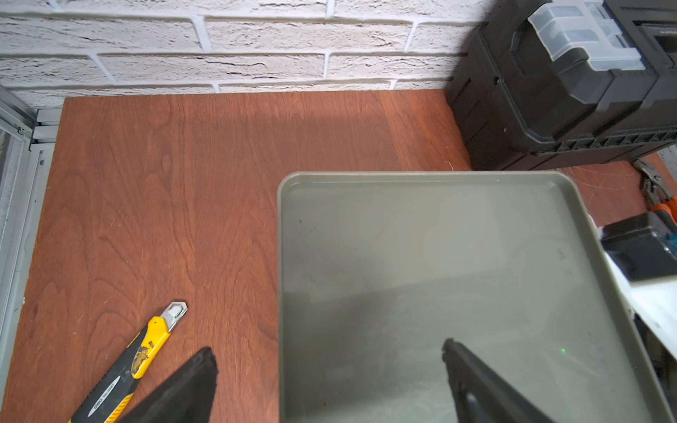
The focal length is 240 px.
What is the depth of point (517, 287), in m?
0.148
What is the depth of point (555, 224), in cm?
16.6
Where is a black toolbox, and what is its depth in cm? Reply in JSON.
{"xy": [544, 112], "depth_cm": 30.2}
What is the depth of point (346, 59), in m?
0.406
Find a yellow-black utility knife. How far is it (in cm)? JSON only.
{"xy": [104, 404], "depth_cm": 24.8}
